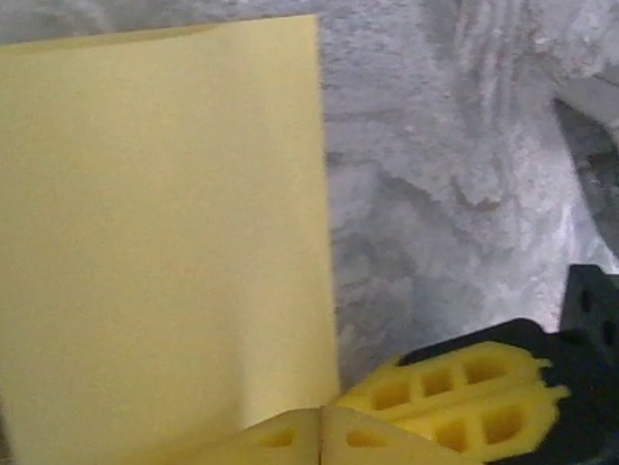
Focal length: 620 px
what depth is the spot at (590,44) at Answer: 10.7 inches
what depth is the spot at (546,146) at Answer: 9.9 inches
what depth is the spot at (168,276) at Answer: 4.3 inches
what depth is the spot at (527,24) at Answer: 8.5 inches
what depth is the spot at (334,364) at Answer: 6.4 inches
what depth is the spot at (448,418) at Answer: 5.5 inches
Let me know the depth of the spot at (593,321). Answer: 6.4 inches
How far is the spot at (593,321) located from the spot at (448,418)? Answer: 2.1 inches
